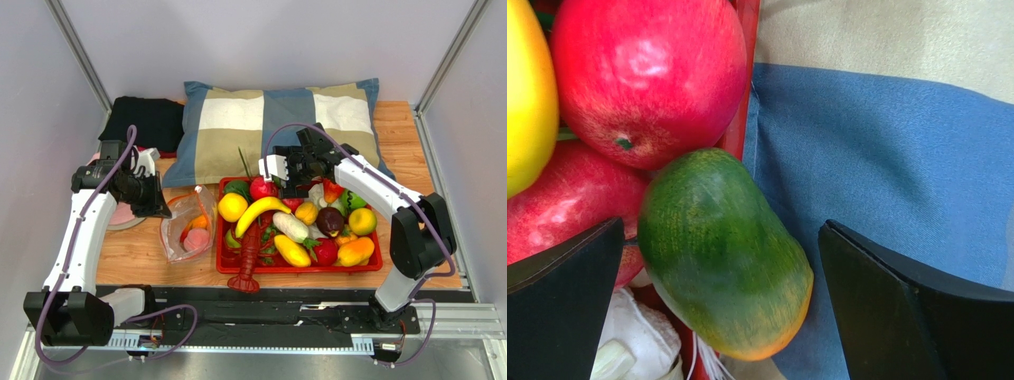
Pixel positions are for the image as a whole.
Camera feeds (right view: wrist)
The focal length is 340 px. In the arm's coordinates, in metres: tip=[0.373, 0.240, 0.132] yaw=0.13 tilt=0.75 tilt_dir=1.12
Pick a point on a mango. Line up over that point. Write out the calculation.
Mango: at (728, 277)
Spot straight below the gripper: (718, 227)
Offset right in the image ≈ -0.011 m (as if seen from straight overhead; perspective puts the point's pixel right of the landing spot)
Offset up in the image ≈ -0.007 m
Image right, in the arm's axes = (cos(yaw), sin(yaw)) = (cos(0.13), sin(0.13)) = (0.992, 0.130)
Image up, in the arm's axes = (-sin(yaw), cos(yaw)) = (-0.130, 0.992)
Move = offset right × image right + offset up × image up = -0.011 × (0.992, 0.130) + (-0.007) × (-0.130, 0.992) = (-0.010, -0.008) m
Goal = tip + move = (0.373, 0.240) + (-0.010, -0.008) = (0.363, 0.232) m
Length of the move = √((-0.010)² + (-0.008)²) = 0.013 m
Lined up to begin with (within 0.02 m)? 0.013 < 0.02, so yes
